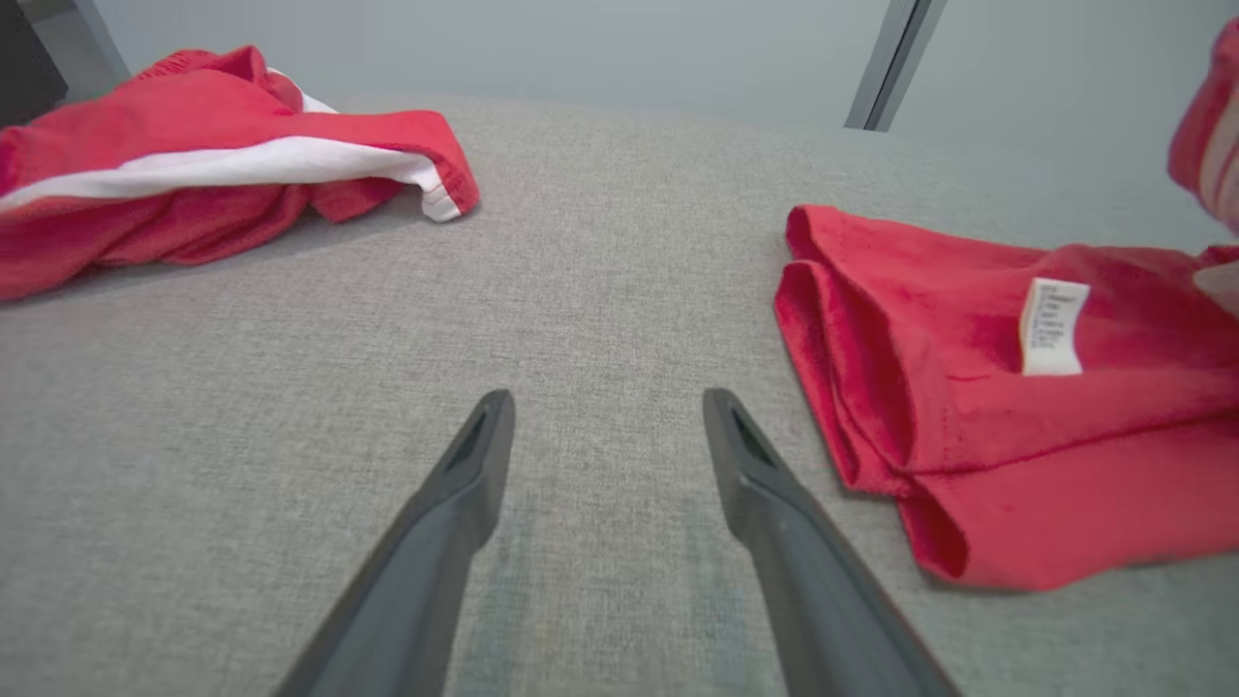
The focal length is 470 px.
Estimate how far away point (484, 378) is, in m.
0.155
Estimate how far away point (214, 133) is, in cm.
17.7
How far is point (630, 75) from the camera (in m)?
0.588
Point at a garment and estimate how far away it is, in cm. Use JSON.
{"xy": [166, 172], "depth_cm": 16.0}
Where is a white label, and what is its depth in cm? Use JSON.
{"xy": [1056, 298], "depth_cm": 14.4}
